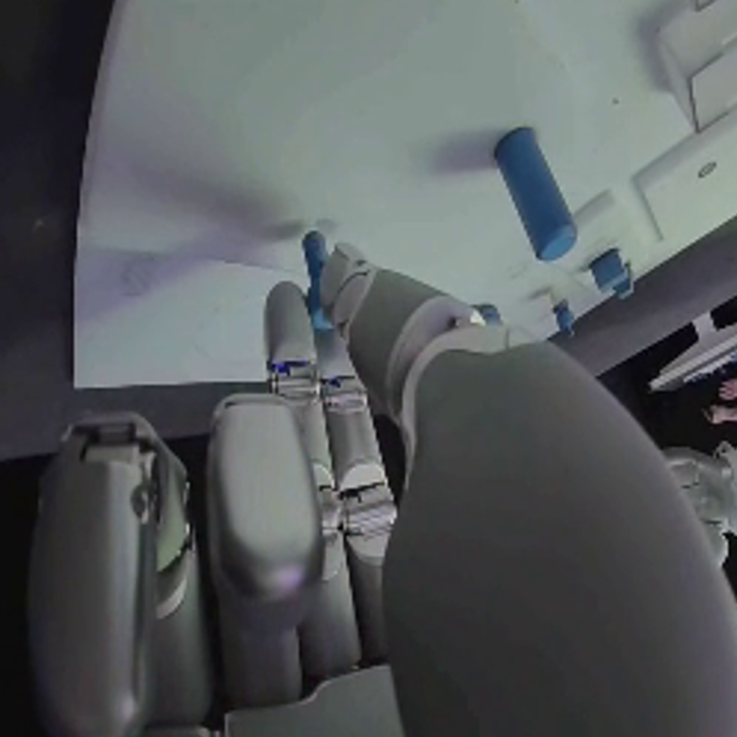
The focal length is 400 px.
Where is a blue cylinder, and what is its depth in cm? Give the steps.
Position in the image: (549, 223)
Edges: (510, 135), (562, 255)
Apparent span = sqrt((562 - 510)^2 + (255 - 135)^2) = 131 px
Physical span ≈ 4.0 cm
Distance = focal length * physical span / apparent span = 400 * 4.0 / 131 = 12.2 cm
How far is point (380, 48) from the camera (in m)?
0.090
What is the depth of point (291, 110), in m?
0.097
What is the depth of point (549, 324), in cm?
35.6
